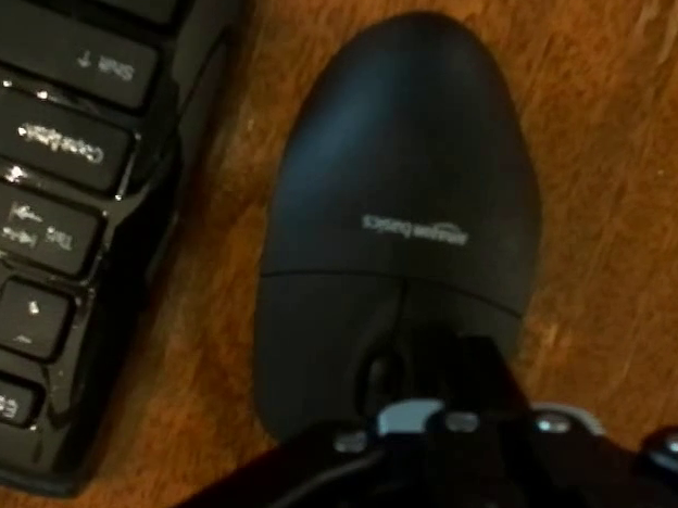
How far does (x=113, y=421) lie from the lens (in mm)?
192

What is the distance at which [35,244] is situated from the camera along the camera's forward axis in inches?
6.55

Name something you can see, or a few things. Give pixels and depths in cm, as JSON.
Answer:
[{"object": "scroll wheel", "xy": [379, 381], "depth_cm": 17.0}]

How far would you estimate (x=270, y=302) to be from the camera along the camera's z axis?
0.171m

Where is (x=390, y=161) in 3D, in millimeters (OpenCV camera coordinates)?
(10, -19, 165)

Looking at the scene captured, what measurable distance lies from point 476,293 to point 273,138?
0.204ft

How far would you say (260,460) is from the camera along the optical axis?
4.48 inches

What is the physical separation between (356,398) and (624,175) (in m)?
0.089

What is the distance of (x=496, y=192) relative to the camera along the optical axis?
0.169 meters

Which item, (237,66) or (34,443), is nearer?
(34,443)

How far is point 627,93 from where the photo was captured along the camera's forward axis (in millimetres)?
200

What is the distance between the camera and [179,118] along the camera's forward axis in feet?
0.575

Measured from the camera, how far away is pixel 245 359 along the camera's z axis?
19.4cm

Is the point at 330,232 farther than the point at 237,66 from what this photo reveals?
No

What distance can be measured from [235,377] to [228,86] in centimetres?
7.0

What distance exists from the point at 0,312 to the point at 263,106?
0.249 ft

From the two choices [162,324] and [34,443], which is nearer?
[34,443]

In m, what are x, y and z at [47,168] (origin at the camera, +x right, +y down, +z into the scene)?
(-0.061, -0.018, 0.167)
